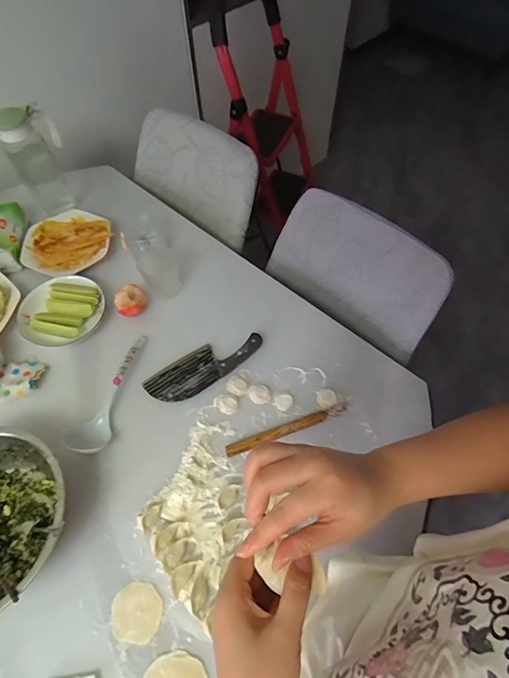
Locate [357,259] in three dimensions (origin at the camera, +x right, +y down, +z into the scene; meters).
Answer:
(0.223, -0.172, 0.845)

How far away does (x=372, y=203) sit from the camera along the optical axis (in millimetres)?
2413

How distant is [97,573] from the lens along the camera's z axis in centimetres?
62.8

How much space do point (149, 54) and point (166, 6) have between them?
162 mm

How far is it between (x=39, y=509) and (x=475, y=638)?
2.228 ft

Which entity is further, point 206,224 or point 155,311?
point 206,224

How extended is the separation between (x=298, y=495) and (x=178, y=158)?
41.25 inches

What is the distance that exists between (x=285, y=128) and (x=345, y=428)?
4.531 ft

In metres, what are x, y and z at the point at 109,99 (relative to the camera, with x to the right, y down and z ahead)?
(-0.552, -0.913, 1.491)

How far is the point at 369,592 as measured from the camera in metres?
0.441

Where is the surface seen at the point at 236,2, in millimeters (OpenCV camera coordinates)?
(-62, -1136, 1320)

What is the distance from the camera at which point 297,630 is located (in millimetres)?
267

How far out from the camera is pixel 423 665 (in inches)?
9.42

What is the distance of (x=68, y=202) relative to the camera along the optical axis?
104.5 cm

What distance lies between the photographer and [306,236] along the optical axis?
0.907m

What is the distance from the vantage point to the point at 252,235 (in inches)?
64.07

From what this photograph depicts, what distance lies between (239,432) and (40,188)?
0.797 metres

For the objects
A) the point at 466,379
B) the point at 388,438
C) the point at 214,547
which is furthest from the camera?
the point at 466,379

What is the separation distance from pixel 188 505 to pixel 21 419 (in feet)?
1.235

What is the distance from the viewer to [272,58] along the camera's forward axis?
4.726 feet

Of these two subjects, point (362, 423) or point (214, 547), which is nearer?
point (214, 547)

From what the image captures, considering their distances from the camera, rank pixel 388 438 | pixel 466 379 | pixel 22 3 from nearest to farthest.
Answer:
pixel 388 438 < pixel 22 3 < pixel 466 379

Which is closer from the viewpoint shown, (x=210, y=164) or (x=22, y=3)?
(x=210, y=164)
